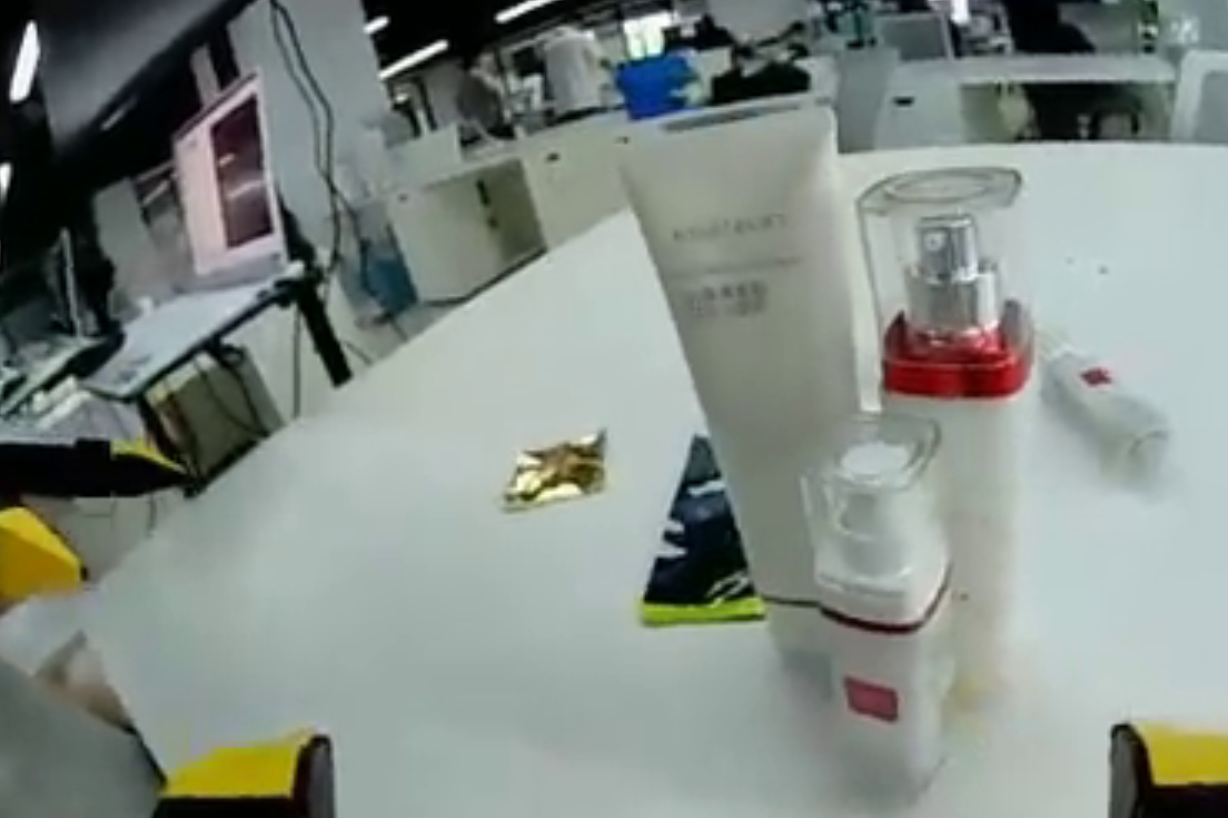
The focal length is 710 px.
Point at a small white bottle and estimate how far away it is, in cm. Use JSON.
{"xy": [869, 492], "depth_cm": 14.6}
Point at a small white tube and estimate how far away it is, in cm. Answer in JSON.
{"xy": [742, 212], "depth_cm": 17.8}
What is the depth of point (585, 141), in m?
2.79
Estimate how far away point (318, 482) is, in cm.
49.7
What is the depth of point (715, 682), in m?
0.26
